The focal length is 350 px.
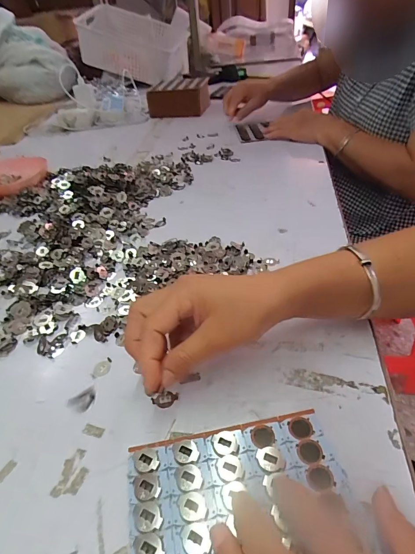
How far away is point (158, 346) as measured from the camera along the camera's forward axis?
0.855ft

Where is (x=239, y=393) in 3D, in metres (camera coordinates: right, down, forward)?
(0.028, 0.101, 0.302)

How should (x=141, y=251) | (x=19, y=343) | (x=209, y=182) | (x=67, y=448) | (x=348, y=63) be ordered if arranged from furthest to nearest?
1. (x=348, y=63)
2. (x=209, y=182)
3. (x=141, y=251)
4. (x=19, y=343)
5. (x=67, y=448)

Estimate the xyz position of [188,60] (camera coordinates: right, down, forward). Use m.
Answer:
(-0.079, -0.913, 1.462)

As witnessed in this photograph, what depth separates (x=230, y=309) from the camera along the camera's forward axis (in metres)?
0.268

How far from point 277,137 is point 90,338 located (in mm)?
597

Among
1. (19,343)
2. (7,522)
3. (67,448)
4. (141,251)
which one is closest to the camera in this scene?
(7,522)

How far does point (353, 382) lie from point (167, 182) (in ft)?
1.552

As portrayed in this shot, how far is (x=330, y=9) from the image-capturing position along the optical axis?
61.1 cm

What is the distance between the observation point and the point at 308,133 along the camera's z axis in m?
0.723

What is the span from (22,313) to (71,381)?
0.126m

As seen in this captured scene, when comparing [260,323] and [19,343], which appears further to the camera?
[19,343]

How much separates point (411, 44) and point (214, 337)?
0.956 metres

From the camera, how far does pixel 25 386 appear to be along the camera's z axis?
0.331 metres

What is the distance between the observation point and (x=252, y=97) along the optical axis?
0.816 metres

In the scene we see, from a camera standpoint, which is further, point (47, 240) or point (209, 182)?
point (209, 182)

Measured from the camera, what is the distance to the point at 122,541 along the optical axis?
22.9cm

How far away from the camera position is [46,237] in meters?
0.512

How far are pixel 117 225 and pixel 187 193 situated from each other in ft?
0.463

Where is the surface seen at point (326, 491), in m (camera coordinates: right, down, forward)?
(0.081, 0.145, 0.234)

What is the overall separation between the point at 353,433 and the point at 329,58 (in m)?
0.851

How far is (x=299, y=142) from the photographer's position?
72.8 centimetres

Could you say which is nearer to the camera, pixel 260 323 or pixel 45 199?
pixel 260 323
